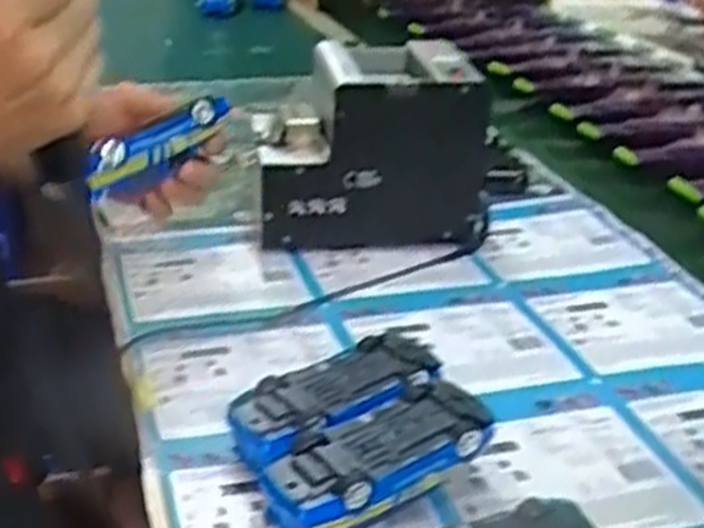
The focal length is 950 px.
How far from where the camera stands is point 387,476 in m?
0.493

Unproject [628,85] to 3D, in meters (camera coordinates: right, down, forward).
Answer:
(0.363, -0.234, 1.269)

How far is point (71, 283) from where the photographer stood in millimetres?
1810

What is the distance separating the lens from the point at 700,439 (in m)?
0.596

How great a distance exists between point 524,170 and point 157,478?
0.580m

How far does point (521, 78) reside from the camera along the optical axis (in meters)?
1.240

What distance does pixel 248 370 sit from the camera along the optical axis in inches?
25.23

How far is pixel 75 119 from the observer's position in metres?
0.535

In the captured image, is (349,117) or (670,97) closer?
(349,117)

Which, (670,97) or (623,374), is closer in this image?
(623,374)

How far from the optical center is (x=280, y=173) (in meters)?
0.777

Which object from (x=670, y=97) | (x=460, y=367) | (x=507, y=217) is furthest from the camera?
(x=670, y=97)

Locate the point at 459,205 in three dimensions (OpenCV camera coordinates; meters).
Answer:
(0.092, -0.050, 0.826)

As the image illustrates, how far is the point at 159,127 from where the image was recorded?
72.9cm

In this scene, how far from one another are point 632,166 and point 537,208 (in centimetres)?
16.4

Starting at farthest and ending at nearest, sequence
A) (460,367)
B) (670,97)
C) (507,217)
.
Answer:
1. (670,97)
2. (507,217)
3. (460,367)

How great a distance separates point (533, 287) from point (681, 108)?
1.796 feet

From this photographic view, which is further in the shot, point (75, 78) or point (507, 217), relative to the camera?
point (507, 217)

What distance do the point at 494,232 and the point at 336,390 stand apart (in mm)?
347

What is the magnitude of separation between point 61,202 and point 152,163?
1.555m

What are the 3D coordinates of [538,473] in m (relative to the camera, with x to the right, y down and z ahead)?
(0.110, 0.123, 0.564)

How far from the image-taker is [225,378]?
2.060ft

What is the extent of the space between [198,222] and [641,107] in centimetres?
62.9
